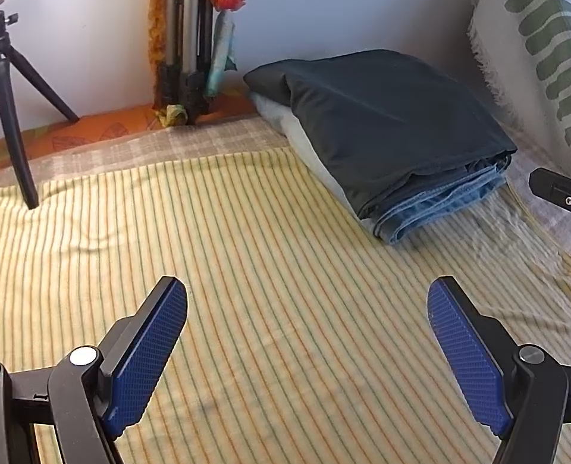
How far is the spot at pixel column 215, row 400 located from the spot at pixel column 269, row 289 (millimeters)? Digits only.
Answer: 101
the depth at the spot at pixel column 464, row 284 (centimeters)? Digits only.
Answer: 30.4
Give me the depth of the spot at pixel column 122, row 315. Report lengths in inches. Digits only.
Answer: 10.2
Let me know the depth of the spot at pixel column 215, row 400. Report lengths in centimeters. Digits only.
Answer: 22.8
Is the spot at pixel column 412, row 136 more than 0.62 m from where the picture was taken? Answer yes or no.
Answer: No
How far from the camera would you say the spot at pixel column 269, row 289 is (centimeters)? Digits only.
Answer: 29.4
